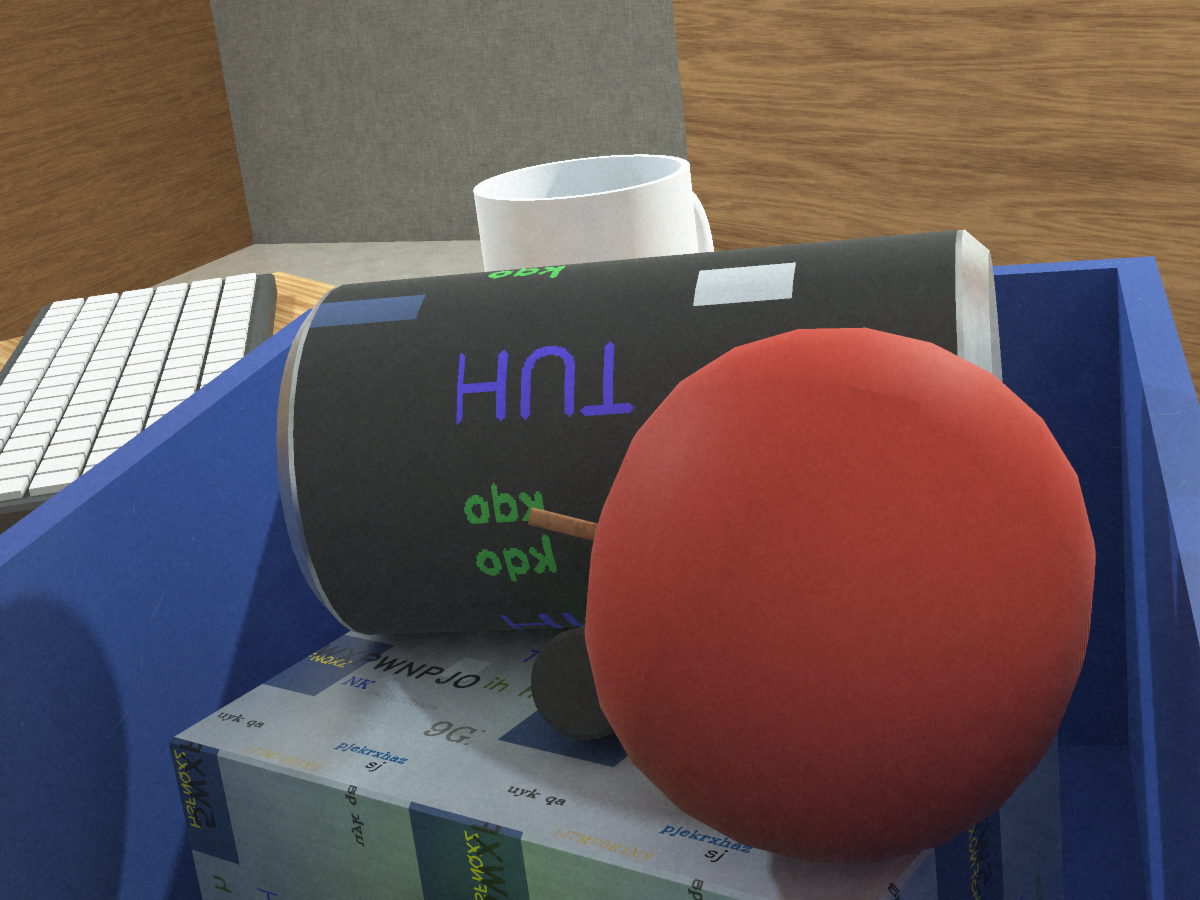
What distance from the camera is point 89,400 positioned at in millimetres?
780

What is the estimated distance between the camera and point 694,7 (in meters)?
1.205

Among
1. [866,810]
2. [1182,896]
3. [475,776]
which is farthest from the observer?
[475,776]

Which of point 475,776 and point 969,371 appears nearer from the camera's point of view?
point 969,371

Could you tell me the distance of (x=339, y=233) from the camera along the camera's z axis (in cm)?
480.1

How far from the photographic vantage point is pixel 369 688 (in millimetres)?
319

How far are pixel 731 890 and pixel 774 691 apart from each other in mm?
46

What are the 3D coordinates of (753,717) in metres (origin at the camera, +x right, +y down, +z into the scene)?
(0.018, 0.032, 0.215)

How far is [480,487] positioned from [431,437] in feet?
0.039

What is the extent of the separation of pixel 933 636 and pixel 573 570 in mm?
101

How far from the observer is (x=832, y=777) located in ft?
0.707

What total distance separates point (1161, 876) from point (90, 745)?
19.0cm

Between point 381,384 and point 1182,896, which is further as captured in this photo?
point 381,384

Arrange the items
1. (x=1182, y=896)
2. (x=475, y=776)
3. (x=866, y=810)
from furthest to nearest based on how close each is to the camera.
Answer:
(x=475, y=776)
(x=1182, y=896)
(x=866, y=810)

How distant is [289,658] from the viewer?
0.401 metres

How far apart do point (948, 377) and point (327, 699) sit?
5.49 inches

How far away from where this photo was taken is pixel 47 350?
34.57 inches

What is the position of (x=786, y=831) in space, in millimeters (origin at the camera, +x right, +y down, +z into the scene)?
(24, 48, 225)

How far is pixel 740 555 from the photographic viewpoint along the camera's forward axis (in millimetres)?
213

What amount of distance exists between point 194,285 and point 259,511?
622 mm

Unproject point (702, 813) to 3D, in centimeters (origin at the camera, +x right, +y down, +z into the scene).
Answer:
(1.3, 4.7, 23.3)

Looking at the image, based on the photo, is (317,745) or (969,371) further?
(317,745)

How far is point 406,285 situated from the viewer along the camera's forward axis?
32.1cm
